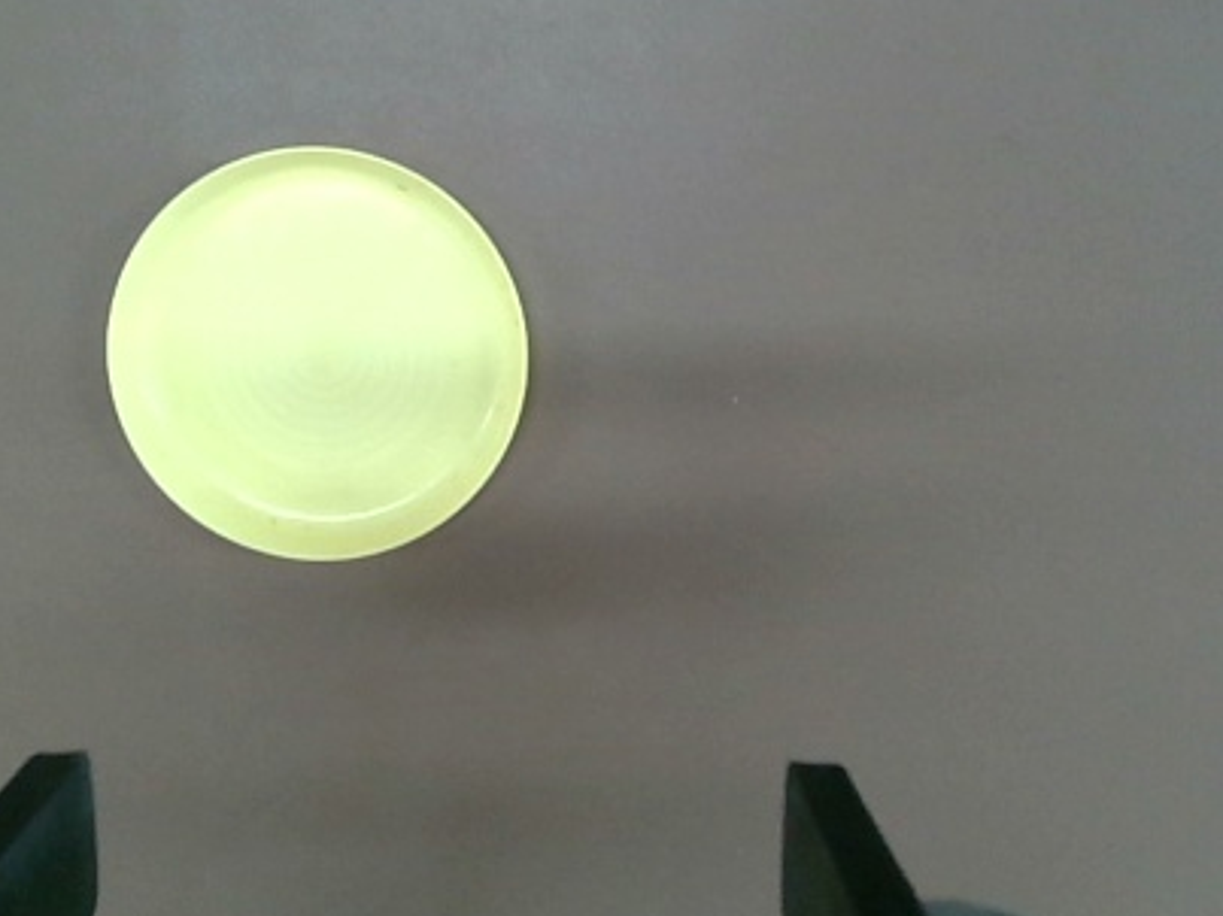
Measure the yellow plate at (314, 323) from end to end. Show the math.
Actual span ≈ 18.6 cm
Opposite edges: (107, 354), (526, 354)
Span in the image = 526 - 107 = 419 px
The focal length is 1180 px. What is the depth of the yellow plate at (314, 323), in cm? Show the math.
Distance from the camera = focal length × actual span / span in the image = 1180 × 18.6 / 419 = 52.4 cm
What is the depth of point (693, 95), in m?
0.521
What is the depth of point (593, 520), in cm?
55.0
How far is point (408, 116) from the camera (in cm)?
52.0
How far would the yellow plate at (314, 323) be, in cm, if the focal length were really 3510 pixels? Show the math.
Distance from the camera = focal length × actual span / span in the image = 3510 × 18.6 / 419 = 155.8 cm
